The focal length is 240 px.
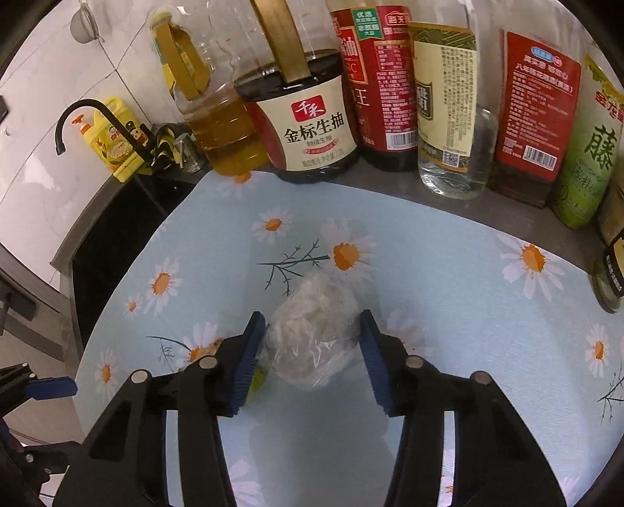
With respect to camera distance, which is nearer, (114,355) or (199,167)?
(114,355)

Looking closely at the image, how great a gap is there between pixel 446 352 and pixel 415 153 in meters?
0.16

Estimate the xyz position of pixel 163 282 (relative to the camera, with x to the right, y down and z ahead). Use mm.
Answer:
(-152, 24, 216)

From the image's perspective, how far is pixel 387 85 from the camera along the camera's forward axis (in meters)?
0.13

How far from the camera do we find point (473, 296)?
0.13 m

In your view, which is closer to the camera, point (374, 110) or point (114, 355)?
point (374, 110)

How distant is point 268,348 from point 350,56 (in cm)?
19.7

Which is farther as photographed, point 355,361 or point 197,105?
point 197,105

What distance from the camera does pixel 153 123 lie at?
48.5cm

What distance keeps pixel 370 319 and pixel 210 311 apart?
130mm

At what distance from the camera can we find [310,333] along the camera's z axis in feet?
0.31

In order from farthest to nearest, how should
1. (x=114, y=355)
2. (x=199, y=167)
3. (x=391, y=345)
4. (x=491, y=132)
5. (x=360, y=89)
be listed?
(x=199, y=167) > (x=114, y=355) > (x=360, y=89) > (x=491, y=132) > (x=391, y=345)

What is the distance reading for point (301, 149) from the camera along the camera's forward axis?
7.52 inches

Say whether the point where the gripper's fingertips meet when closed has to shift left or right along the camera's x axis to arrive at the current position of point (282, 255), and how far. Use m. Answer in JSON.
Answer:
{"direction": "left", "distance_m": 0.022}

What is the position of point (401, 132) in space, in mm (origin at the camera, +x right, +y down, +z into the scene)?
(75, -102, 165)

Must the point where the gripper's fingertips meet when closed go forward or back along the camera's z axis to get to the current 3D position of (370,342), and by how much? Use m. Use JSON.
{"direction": "back", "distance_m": 0.031}

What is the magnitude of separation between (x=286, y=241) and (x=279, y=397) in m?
0.12

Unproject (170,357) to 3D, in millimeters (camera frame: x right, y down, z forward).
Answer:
(-117, 83, 165)

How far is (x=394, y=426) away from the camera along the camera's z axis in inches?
4.00

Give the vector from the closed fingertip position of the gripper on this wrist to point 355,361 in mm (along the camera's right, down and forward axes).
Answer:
(26, 24, 0)

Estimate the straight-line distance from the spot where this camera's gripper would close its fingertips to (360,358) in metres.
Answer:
0.04

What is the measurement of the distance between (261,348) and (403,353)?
0.06m

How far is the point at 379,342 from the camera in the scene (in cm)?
9.2

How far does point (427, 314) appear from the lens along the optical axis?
0.13 meters

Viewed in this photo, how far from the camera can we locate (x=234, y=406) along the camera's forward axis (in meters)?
0.07

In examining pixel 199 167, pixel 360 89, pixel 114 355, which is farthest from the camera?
pixel 199 167

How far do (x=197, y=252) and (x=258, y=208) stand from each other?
76 millimetres
